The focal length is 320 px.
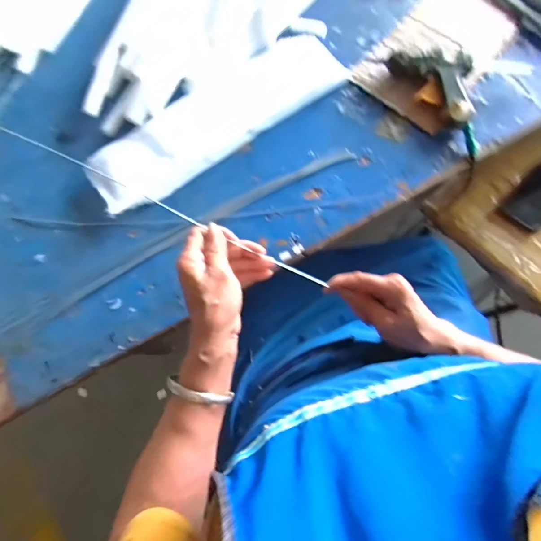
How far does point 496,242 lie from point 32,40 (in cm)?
83.7

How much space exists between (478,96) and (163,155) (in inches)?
17.08

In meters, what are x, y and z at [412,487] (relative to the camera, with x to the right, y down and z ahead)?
(0.075, 0.116, 0.172)

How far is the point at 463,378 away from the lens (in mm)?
230

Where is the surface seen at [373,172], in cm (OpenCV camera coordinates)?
(13.5, -12.7, 42.3)

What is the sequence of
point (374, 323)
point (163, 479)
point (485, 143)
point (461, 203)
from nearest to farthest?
point (163, 479) → point (374, 323) → point (485, 143) → point (461, 203)

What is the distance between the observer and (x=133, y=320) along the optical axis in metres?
0.38

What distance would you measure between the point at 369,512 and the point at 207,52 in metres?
0.53

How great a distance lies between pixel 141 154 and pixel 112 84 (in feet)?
0.41

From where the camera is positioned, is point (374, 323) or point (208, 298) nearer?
point (208, 298)

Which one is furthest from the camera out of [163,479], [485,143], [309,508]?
[485,143]

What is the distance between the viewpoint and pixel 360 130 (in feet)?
1.45

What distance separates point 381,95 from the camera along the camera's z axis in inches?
17.98

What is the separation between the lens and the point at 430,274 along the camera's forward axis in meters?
0.53

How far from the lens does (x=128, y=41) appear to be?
0.46 metres

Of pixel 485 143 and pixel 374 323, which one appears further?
pixel 485 143

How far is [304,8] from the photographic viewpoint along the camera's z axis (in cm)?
48.1

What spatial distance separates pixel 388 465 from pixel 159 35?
57.0cm

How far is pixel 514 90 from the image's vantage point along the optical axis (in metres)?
0.45

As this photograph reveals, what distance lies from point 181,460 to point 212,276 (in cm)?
16.1

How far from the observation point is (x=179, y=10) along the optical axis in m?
0.47

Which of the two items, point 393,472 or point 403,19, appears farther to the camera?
point 403,19

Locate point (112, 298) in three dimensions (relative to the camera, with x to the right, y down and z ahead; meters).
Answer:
(-0.190, 0.033, 0.389)
